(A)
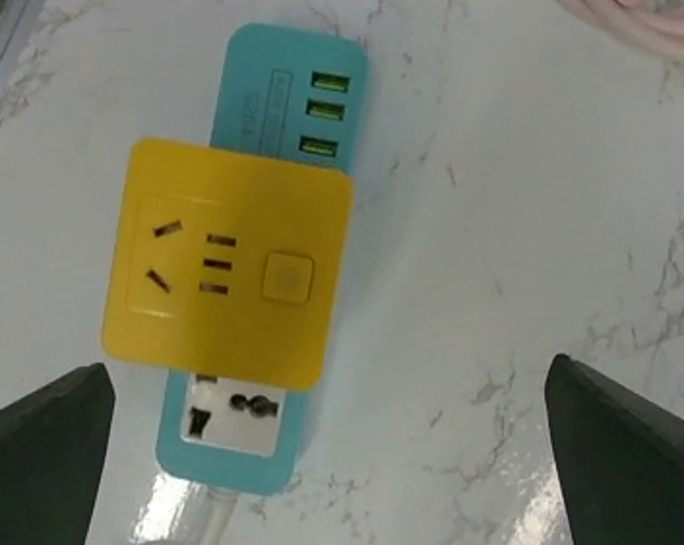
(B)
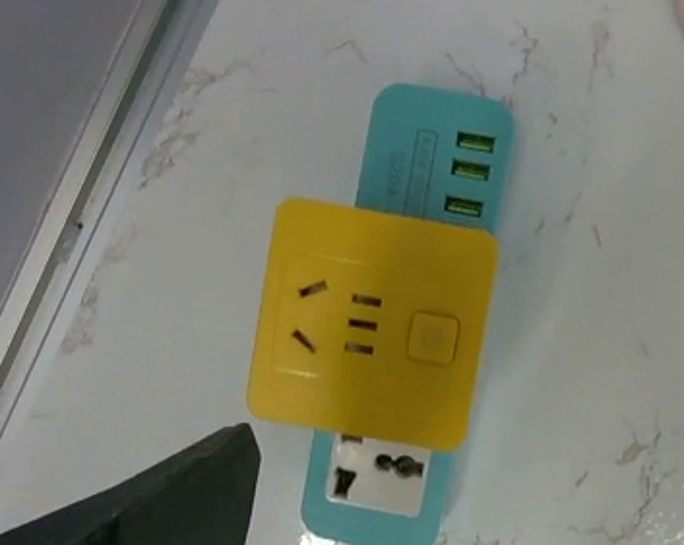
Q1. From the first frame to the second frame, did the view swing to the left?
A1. yes

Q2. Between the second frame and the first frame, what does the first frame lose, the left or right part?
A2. left

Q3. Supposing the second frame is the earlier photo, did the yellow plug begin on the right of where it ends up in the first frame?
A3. yes

